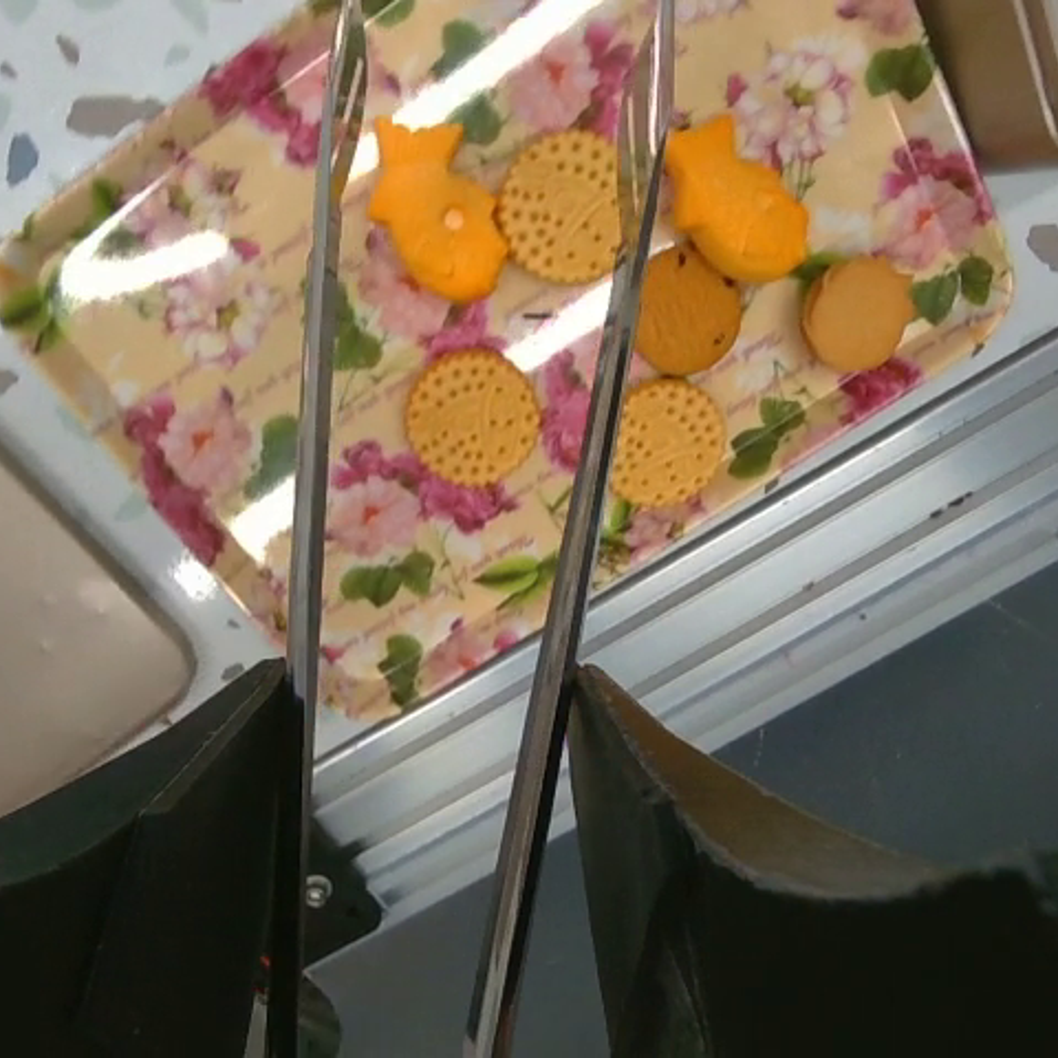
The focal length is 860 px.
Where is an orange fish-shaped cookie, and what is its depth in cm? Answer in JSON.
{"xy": [435, 210], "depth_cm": 27.1}
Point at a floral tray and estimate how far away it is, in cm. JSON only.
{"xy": [146, 285], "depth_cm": 28.6}
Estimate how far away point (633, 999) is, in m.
0.091
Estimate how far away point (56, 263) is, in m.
0.281
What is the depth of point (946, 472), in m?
0.339
